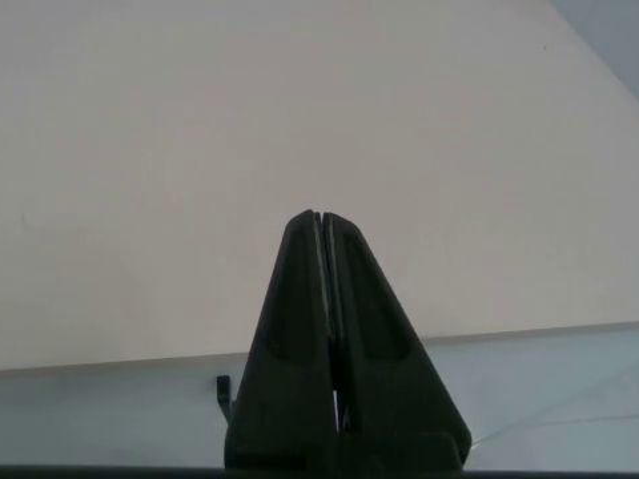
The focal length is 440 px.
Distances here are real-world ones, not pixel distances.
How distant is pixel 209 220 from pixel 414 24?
384mm

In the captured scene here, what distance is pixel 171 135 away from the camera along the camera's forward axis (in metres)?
0.412

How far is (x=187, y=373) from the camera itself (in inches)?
11.99

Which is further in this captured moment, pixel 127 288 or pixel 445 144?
pixel 445 144

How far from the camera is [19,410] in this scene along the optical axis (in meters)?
0.337

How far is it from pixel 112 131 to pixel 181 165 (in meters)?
0.085

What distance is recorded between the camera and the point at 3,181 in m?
0.364

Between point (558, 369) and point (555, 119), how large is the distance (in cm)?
24.5

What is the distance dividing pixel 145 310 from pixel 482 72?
43.4cm

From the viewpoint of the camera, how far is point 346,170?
0.400 meters

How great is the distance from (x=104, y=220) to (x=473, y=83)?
0.403 m

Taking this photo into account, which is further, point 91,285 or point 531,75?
point 531,75

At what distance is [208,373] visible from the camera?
1.013ft

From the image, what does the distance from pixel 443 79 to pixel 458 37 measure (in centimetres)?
9.3

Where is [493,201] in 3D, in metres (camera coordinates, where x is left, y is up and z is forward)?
(-0.149, 0.033, 0.388)

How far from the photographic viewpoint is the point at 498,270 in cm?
34.8

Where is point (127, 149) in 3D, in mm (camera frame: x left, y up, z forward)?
(180, 84, 396)

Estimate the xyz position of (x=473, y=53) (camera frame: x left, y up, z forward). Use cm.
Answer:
(-17.8, 21.7, 52.2)

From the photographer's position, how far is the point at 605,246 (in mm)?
367

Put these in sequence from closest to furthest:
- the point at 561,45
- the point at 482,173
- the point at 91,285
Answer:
1. the point at 91,285
2. the point at 482,173
3. the point at 561,45

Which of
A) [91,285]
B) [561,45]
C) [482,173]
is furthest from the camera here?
[561,45]

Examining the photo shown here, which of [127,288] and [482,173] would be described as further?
[482,173]

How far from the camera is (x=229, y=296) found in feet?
1.053
